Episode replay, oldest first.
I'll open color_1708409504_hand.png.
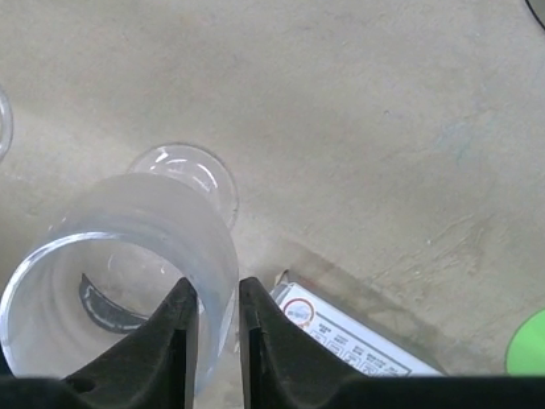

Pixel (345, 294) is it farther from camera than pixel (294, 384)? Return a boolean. True
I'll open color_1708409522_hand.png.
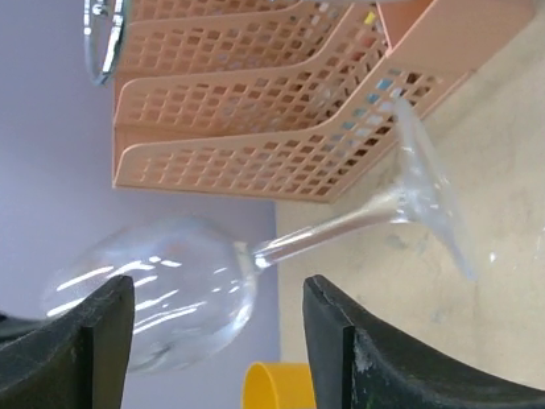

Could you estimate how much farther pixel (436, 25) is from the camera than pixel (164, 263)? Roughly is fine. 20 cm.
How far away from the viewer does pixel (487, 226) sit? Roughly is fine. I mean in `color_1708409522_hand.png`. 45 cm.
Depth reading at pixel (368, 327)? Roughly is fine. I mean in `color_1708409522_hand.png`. 10 cm.
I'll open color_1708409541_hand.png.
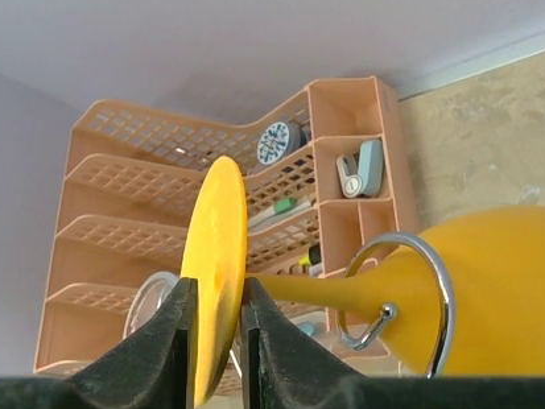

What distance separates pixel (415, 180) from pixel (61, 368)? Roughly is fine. 43 cm.
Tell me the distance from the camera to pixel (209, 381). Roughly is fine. 13 cm.
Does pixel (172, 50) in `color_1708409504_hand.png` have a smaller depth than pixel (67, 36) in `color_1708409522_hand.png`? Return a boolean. True
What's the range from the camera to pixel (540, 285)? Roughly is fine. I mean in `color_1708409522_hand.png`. 40 cm.
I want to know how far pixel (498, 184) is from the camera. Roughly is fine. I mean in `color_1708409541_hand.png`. 52 cm.
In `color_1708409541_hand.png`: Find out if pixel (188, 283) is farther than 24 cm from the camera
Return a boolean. False
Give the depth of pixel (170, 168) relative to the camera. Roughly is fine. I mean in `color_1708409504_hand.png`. 30 cm.
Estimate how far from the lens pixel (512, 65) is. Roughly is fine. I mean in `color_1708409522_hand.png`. 44 cm.
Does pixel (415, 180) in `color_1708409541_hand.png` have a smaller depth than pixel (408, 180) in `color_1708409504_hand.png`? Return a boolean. False
